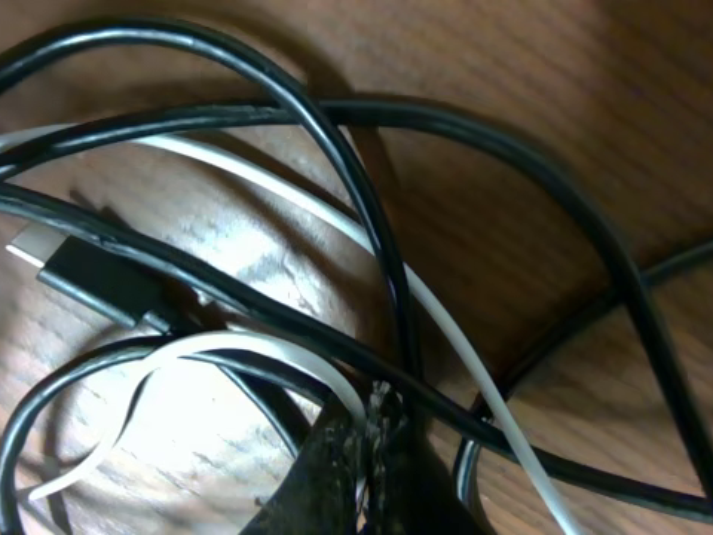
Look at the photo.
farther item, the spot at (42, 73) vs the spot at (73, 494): the spot at (73, 494)
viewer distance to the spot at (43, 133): 0.092 m
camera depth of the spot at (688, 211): 0.091 m
